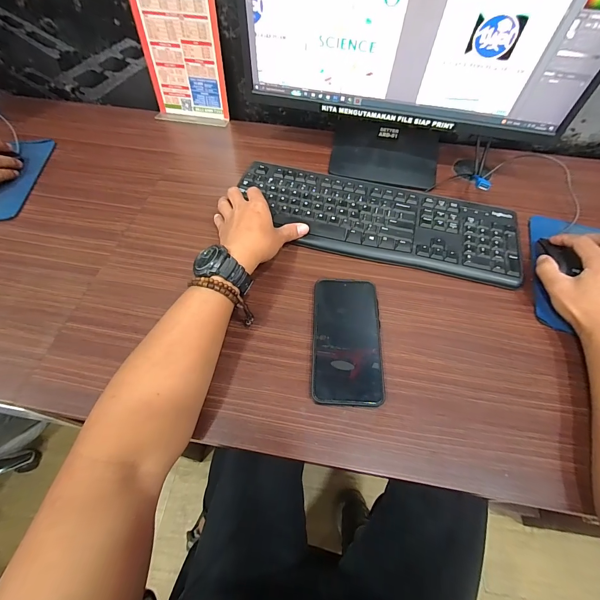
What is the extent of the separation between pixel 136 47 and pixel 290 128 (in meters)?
0.328

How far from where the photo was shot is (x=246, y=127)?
63.0 centimetres

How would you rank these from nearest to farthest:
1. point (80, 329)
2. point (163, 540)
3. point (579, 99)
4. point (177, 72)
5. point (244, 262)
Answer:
point (244, 262)
point (80, 329)
point (579, 99)
point (177, 72)
point (163, 540)

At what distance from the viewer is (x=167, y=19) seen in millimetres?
526

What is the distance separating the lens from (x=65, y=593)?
0.615 feet

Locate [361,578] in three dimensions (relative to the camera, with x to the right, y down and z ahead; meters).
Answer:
(0.090, 0.409, 0.447)

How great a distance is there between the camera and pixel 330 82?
48.0cm

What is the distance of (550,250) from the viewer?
42.2 centimetres

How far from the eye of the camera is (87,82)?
2.165ft

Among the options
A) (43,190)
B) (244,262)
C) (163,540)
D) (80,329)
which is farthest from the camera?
(163,540)

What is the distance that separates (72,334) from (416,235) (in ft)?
1.562

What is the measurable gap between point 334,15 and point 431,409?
52.5 cm

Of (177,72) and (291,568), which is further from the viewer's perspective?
(177,72)

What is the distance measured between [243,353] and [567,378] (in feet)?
1.249

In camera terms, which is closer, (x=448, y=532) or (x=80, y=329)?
(x=80, y=329)

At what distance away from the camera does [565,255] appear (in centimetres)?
40.3

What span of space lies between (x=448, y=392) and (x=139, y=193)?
0.543 metres

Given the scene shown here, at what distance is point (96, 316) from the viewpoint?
1.279ft

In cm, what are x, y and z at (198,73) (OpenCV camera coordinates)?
(-19.4, -43.3, 58.3)

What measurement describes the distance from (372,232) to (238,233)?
0.198 meters

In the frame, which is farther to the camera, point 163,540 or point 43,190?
point 163,540

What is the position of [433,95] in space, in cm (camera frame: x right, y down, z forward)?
(20.2, -31.0, 46.0)

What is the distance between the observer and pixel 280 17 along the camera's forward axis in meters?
0.431
